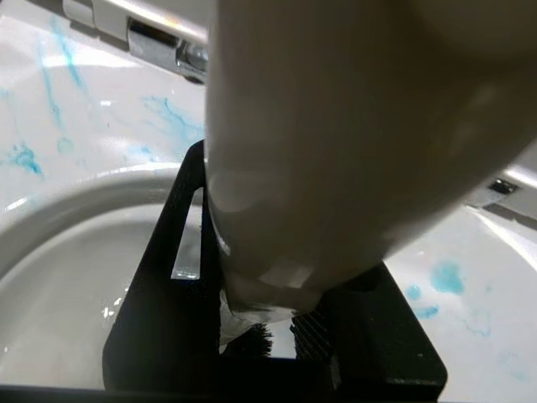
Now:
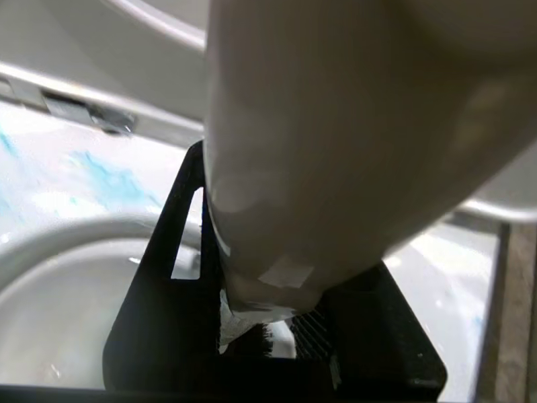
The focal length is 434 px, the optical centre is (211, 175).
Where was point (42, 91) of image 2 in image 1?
[129, 19]
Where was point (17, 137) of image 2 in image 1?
[88, 70]
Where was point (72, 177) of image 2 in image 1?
[147, 124]
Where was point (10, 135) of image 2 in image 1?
[81, 67]
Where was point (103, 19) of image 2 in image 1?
out of view
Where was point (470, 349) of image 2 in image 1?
out of view
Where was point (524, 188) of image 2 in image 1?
out of view
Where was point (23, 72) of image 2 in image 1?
out of view
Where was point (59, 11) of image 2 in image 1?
out of view
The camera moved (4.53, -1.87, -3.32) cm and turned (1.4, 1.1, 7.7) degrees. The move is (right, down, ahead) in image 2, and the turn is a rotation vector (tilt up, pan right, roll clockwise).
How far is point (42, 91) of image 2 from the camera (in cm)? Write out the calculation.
Match in image 1: (129, 19)
Lens distortion: small
With the camera's turn undone = (129, 19) rotated by (-1.4, -1.1, -7.7) degrees = (102, 43)
Disparity in x = 102 - 42 = 60 px
Pixels from centre = 102 - 211 = -109 px
Depth = (focal length * move right - pixels from centre * move ahead) / disparity = (434 * 4.53 - (-109) * (-3.32)) / 60 = (1966.02 - 361.88) / 60 = 1604.14 / 60 = 26.7 cm
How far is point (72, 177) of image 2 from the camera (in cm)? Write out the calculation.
Match in image 1: (147, 124)
Lens distortion: small
With the camera's turn undone = (147, 124) rotated by (-1.4, -1.1, -7.7) degrees = (133, 144)
Disparity in x = 133 - 72 = 61 px
Pixels from centre = 133 - 211 = -78 px
Depth = (focal length * move right - pixels from centre * move ahead) / disparity = (434 * 4.53 - (-78) * (-3.32)) / 61 = (1966.02 - 258.96) / 61 = 1707.06 / 61 = 28.0 cm
